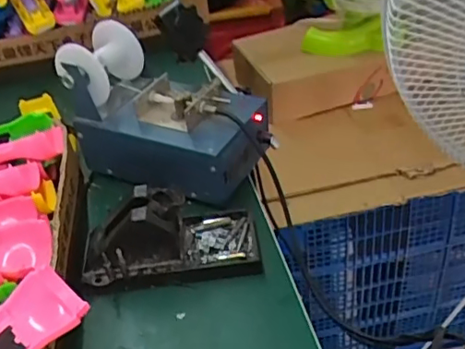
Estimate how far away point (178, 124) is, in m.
0.514
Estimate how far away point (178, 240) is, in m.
0.458
